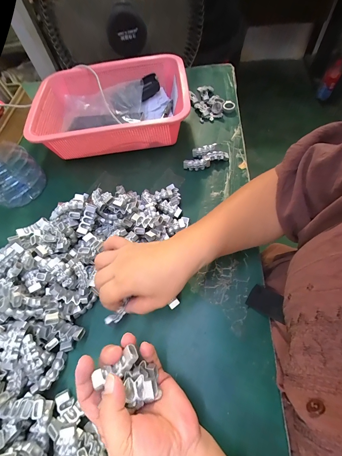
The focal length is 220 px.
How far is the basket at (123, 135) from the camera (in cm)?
46.0
